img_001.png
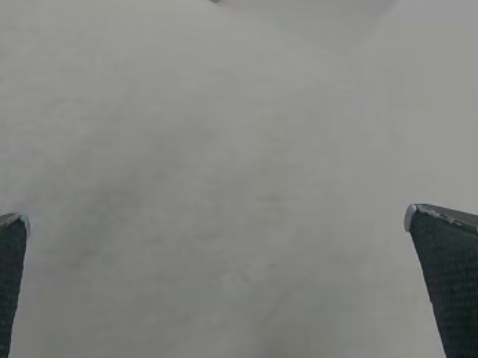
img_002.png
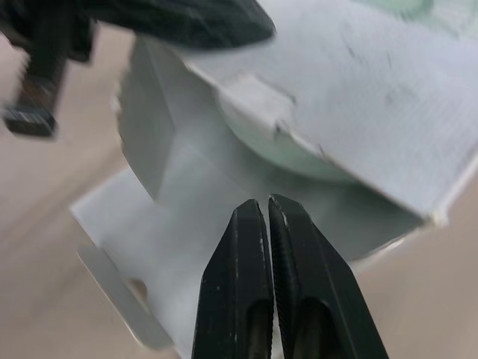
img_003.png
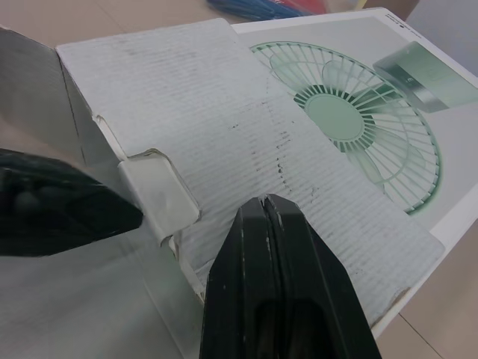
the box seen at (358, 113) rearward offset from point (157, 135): 0.037 metres
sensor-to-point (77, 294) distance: 0.152 metres
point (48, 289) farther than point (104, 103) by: 0.042 metres
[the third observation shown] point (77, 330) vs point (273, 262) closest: point (273, 262)
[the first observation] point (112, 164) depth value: 0.191 metres
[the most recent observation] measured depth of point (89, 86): 0.109 metres
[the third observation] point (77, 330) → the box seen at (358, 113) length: 0.175 metres
